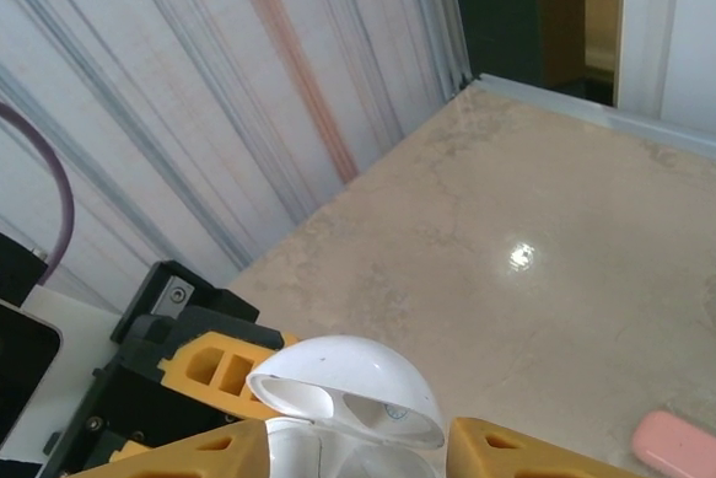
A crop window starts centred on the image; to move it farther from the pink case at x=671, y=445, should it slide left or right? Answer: Left
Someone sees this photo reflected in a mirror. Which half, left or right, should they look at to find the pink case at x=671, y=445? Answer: Left
